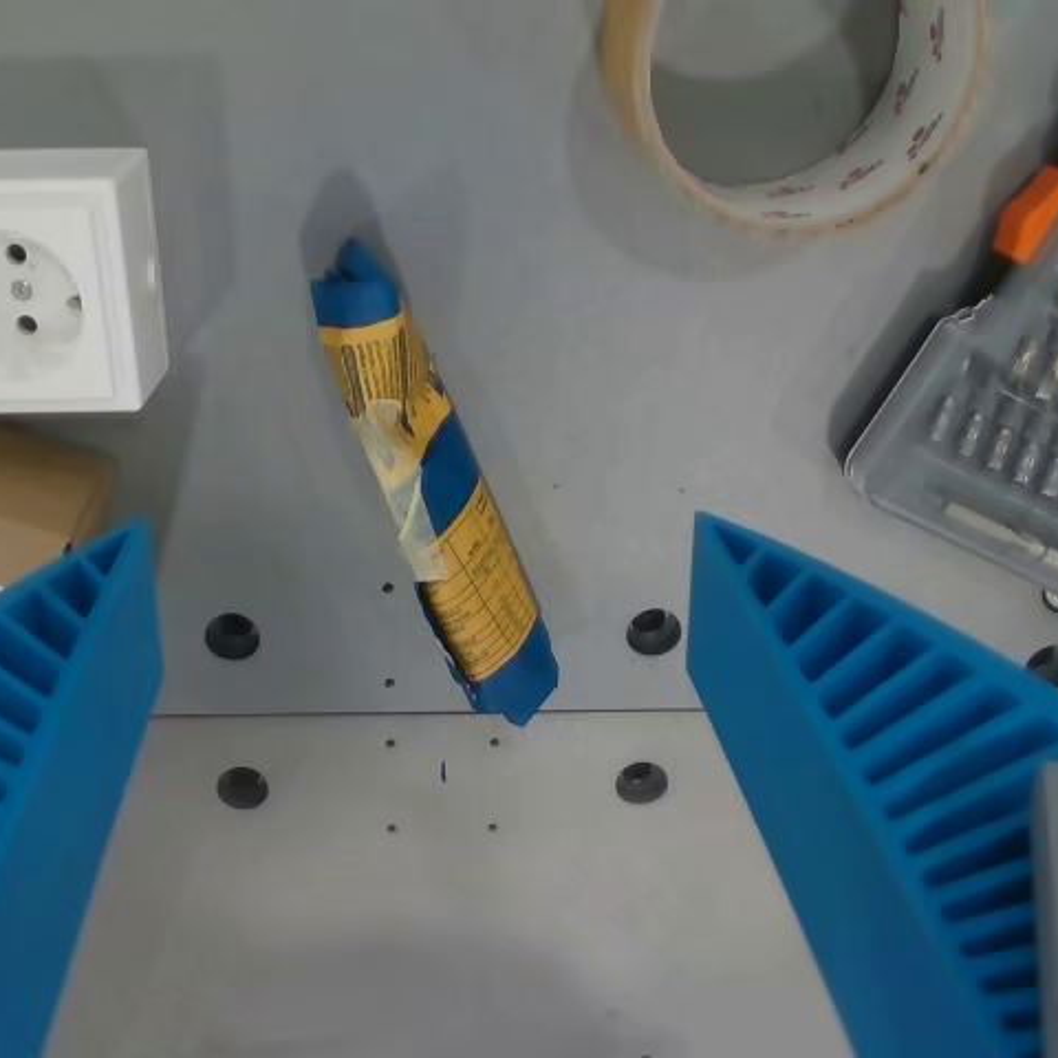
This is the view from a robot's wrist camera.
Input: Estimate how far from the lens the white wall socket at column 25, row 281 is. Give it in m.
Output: approx. 0.359 m
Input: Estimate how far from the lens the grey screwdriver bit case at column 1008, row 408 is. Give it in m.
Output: approx. 0.391 m
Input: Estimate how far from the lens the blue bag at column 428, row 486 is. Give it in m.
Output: approx. 0.382 m
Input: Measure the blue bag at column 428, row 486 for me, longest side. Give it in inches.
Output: approx. 6.0 in
